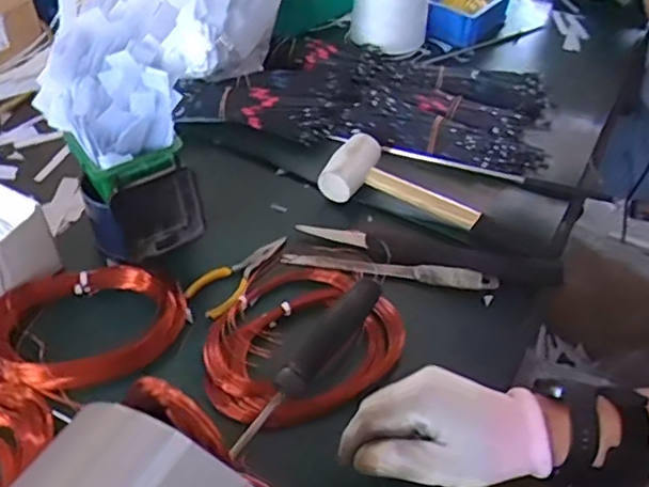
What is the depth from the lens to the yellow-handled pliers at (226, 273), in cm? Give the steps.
Opposite edges: (206, 312), (286, 240)
Actual size across the view ≈ 10.5 cm
Size in pixels = √((286 − 206)² + (312 − 240)²) = 108 px
Focal length ≈ 640 px
Depth = focal length × actual size / size in pixels = 640 × 10.5 / 108 = 62.2 cm
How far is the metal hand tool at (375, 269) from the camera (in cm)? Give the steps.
Opposite edges: (282, 256), (499, 283)
Actual size across the view ≈ 21.6 cm
Size in pixels = √((499 − 282)² + (283 − 256)²) = 219 px
Depth = focal length × actual size / size in pixels = 640 × 21.6 / 219 = 63.1 cm
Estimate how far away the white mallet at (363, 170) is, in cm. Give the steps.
Opposite edges: (344, 142), (469, 230)
Actual size across the view ≈ 16.7 cm
Size in pixels = √((469 − 344)² + (230 − 142)²) = 153 px
Depth = focal length × actual size / size in pixels = 640 × 16.7 / 153 = 69.9 cm
